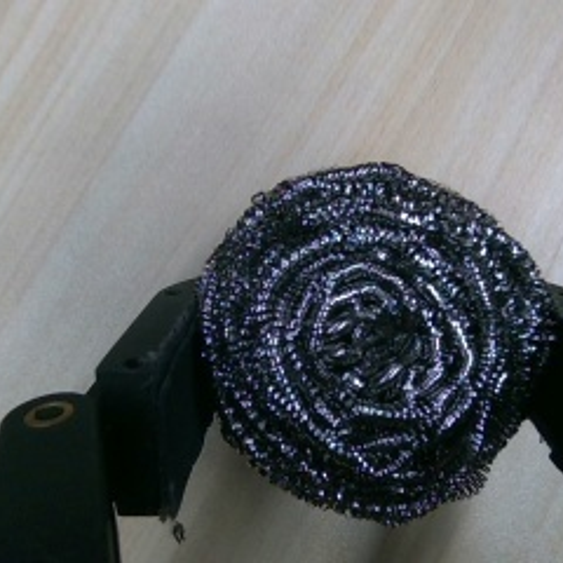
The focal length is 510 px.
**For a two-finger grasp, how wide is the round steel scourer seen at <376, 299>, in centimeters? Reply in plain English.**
To grasp the round steel scourer seen at <376, 299>, the gripper must open about 5.4 cm.

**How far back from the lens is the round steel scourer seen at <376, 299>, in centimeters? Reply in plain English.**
The range from the camera to the round steel scourer seen at <376, 299> is 7.6 cm.

